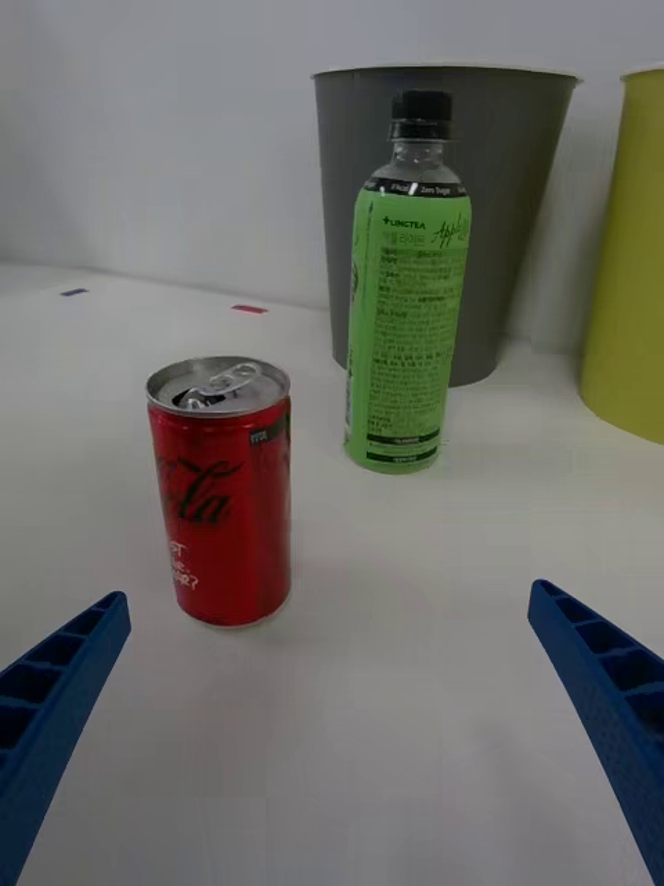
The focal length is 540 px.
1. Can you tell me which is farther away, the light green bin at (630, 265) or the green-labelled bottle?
It's the light green bin.
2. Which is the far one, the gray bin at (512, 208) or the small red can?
I'd go with the gray bin.
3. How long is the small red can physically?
Probably 4.3 in.
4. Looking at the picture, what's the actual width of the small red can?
Approximately 1.9 in.
